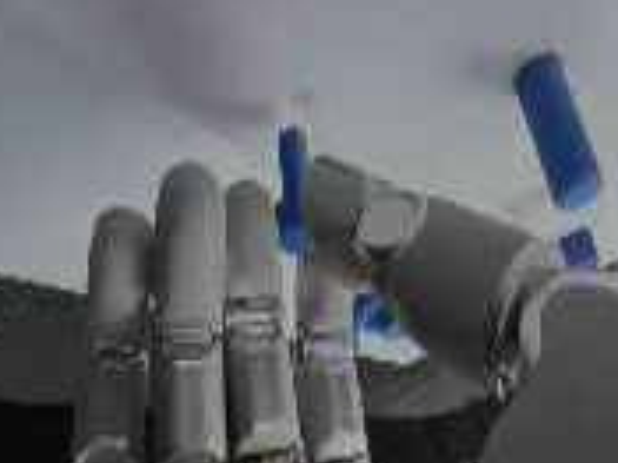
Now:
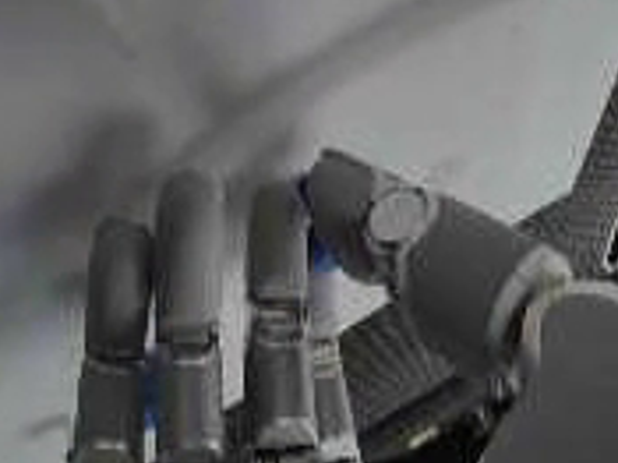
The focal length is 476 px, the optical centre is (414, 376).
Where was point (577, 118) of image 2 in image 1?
out of view
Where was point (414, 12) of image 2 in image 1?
out of view
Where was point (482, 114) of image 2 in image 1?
out of view
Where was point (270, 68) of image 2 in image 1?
out of view
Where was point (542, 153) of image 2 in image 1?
out of view
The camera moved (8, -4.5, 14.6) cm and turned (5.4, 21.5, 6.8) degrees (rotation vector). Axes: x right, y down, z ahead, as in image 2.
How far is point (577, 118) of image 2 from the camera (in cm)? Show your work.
In image 1: out of view, so can't triangulate
Depth ~ 18.7 cm
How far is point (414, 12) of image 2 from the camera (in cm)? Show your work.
In image 1: out of view, so can't triangulate
Depth ~ 9.5 cm
